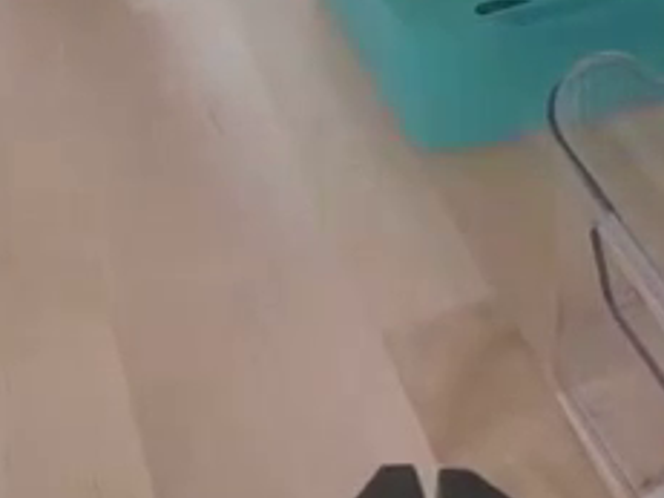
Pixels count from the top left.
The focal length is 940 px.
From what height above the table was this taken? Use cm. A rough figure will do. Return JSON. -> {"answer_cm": 27}
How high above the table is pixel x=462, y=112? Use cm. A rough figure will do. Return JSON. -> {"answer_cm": 2}
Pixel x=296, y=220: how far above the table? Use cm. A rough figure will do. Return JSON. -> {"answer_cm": 0}
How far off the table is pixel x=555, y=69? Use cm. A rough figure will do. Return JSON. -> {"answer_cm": 3}
